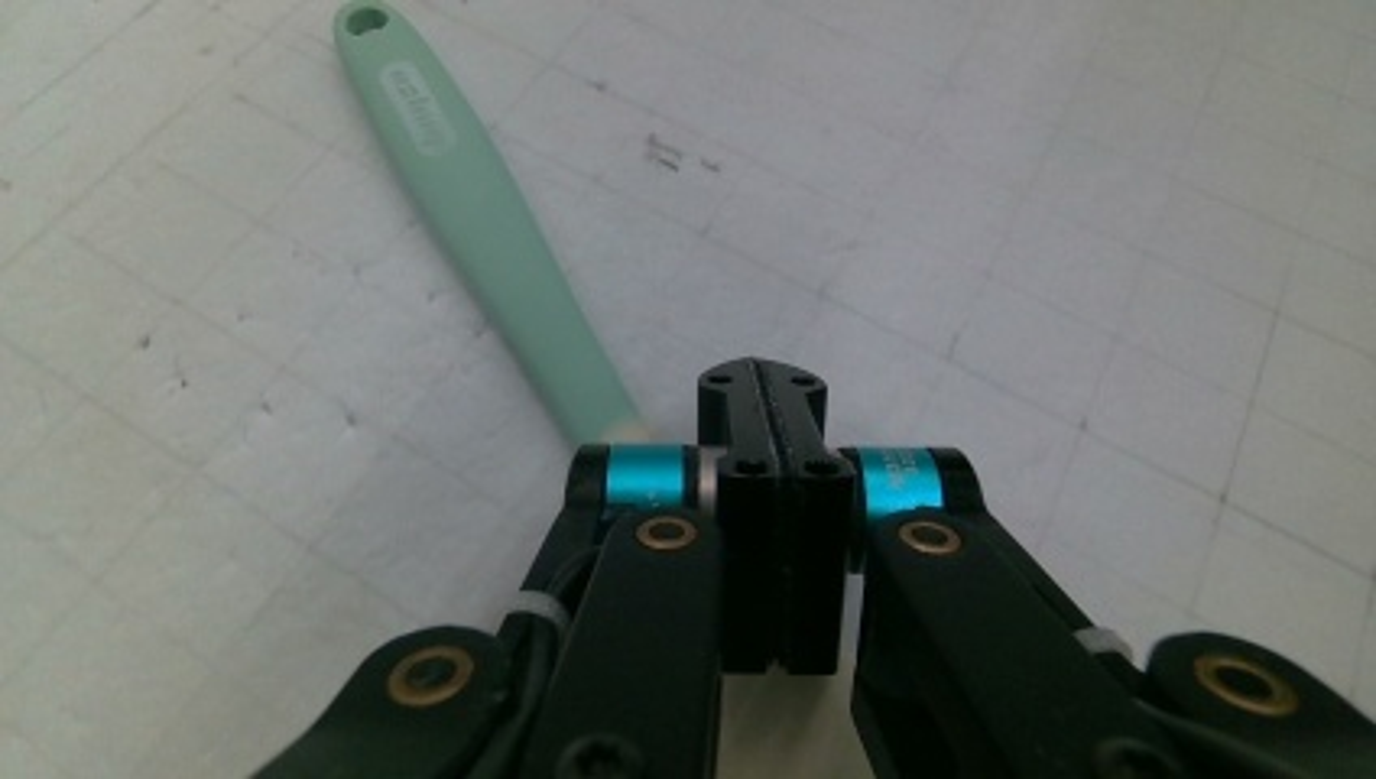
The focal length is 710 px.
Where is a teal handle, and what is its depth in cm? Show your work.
Pixel: (446, 160)
Endpoints: (445, 249), (524, 204)
Size in pixels = √((524 - 445)² + (249 - 204)²) = 91 px
Physical size ≈ 1.6 cm
Distance = focal length · physical size / size in pixels = 710 · 1.6 / 91 = 12.5 cm
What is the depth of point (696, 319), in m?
0.123
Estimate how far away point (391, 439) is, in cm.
11.3
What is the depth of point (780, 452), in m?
0.081
